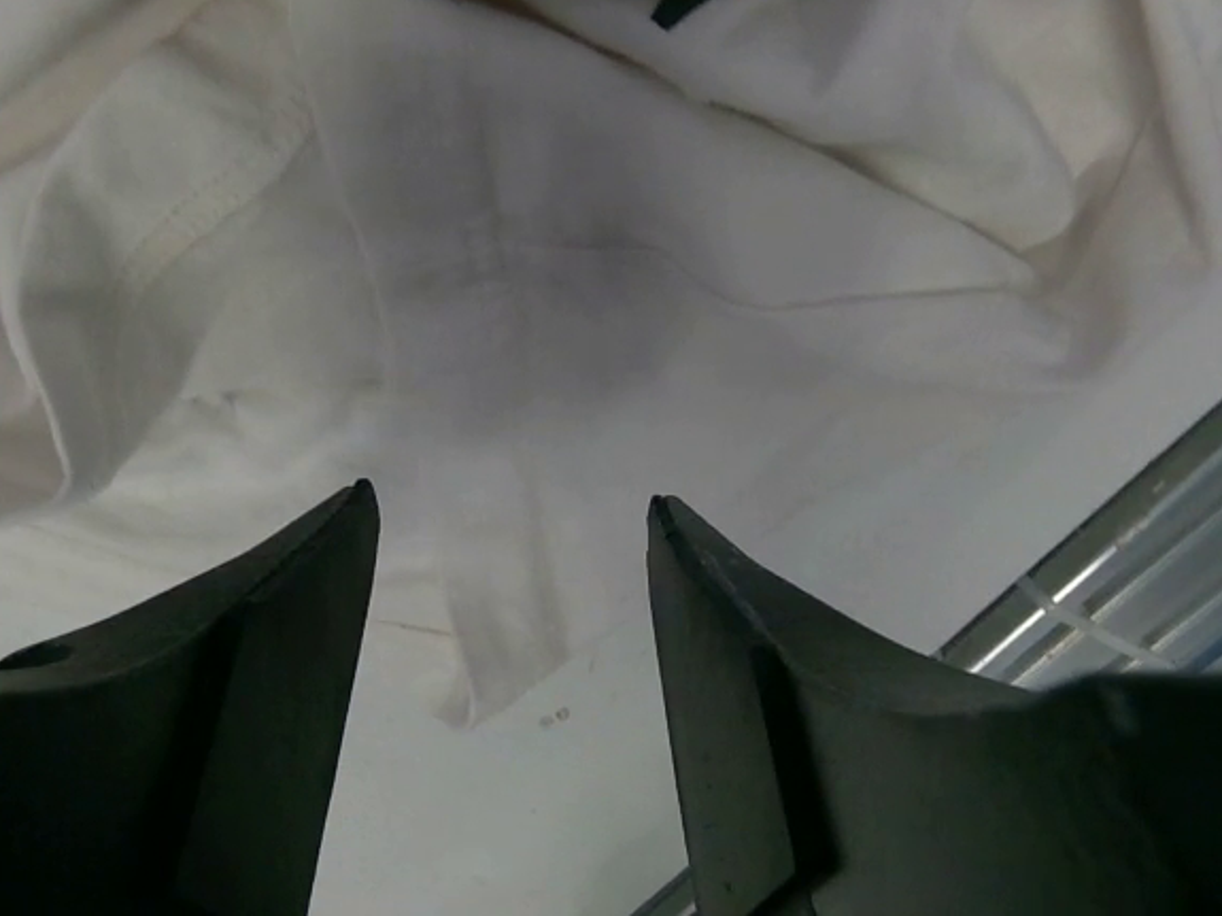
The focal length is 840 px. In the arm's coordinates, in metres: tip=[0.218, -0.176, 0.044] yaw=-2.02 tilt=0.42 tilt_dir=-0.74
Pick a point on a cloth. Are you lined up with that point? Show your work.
Cloth: at (534, 213)
Where the gripper would land: (497, 417)
Offset right in the picture ~ 0.008 m
Offset up in the picture ~ 0.045 m
Picture right, in the arm's axes = (cos(yaw), sin(yaw)) = (cos(-2.02), sin(-2.02)) = (-0.434, -0.901)
Picture up, in the arm's axes = (-sin(yaw), cos(yaw)) = (0.901, -0.434)
Move = offset right * picture right + offset up * picture up = 0.008 * (-0.434, -0.901) + 0.045 * (0.901, -0.434) = (0.037, -0.027) m
Goal = tip + move = (0.218, -0.176) + (0.037, -0.027) = (0.255, -0.203) m
Distance to move = sqrt(0.037**2 + (-0.027)**2) = 0.046 m
Lined up (within 0.02 m)? 0.046 >= 0.02, so no
